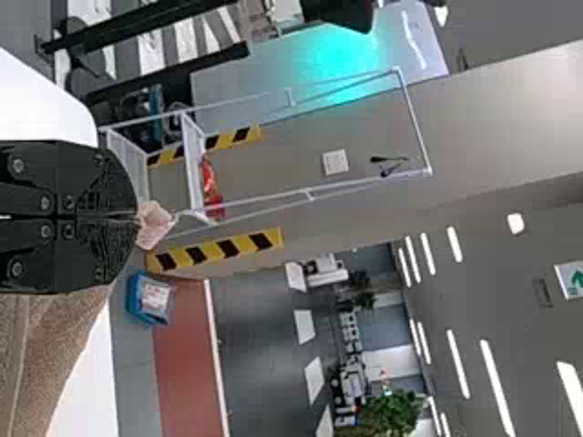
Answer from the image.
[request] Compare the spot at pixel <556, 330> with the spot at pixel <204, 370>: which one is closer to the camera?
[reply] The spot at pixel <204, 370>
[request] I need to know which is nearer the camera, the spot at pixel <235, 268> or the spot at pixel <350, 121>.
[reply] The spot at pixel <350, 121>
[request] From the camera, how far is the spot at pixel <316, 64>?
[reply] 2.3 meters
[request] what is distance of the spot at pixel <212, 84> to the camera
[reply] 2.5 meters
